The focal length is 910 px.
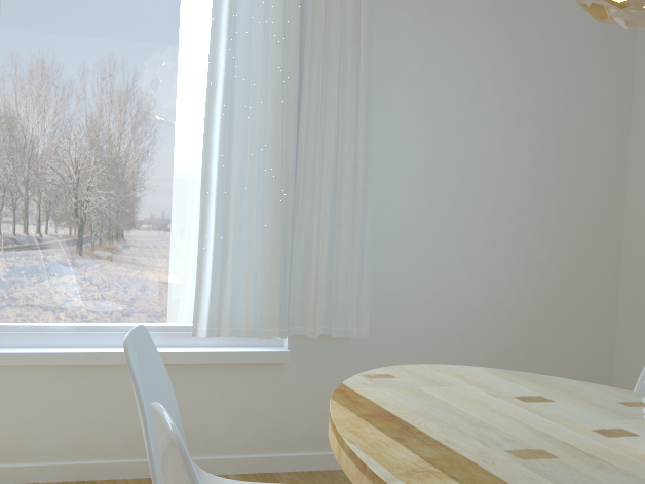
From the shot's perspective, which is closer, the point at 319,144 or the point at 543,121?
the point at 319,144

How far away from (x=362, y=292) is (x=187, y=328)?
78 cm

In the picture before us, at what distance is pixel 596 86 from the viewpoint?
4.45 metres

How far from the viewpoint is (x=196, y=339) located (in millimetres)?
3917

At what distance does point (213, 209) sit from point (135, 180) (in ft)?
1.19

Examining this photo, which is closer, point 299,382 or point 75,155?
point 75,155

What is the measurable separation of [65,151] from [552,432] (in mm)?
2374

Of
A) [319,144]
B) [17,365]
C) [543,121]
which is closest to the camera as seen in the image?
[17,365]

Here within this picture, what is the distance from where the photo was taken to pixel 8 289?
3658 millimetres

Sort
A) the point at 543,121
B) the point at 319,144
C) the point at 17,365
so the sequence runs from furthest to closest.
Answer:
the point at 543,121 > the point at 319,144 > the point at 17,365

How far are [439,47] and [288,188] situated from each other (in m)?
0.99

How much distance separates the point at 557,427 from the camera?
7.12 feet

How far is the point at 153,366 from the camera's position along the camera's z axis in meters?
2.29

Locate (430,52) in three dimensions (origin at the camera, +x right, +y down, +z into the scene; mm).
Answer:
(487, -853, 4139)

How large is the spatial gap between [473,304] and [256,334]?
3.62 feet

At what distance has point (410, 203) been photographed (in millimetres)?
4158

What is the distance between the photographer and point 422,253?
13.8 feet

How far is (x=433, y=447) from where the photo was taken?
193cm

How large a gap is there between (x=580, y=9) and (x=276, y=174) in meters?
1.73

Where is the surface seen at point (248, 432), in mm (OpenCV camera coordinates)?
(-326, 830, 3967)

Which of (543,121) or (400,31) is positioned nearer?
(400,31)

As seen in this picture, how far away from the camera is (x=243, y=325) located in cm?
380

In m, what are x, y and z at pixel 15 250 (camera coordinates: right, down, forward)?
(-1.26, 0.03, 3.66)
